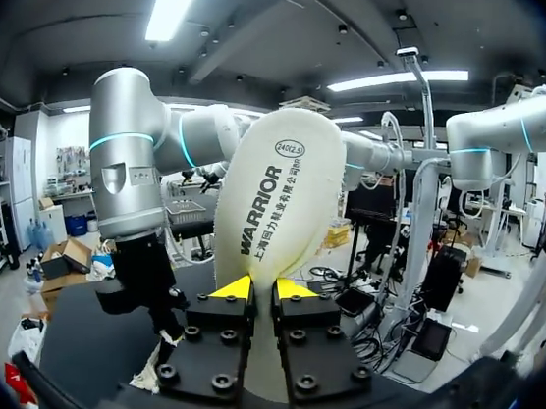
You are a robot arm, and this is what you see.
- the surface at (387, 87) depth value: 3.63 meters.
- the surface at (133, 191)–the surface at (387, 87) distance: 5.13 meters.
- distance from camera to the surface at (193, 36): 2.45 meters.
- straight-line distance the surface at (194, 230) to the surface at (193, 36): 3.30 meters.
- further back: the surface at (133, 191) or the surface at (234, 88): The surface at (234, 88).
- the surface at (138, 231) camera distance: 0.20 meters.
- lens-to-surface at (194, 230) distance: 1.35 meters.
- sensor-to-surface at (304, 155) distance: 0.11 meters.
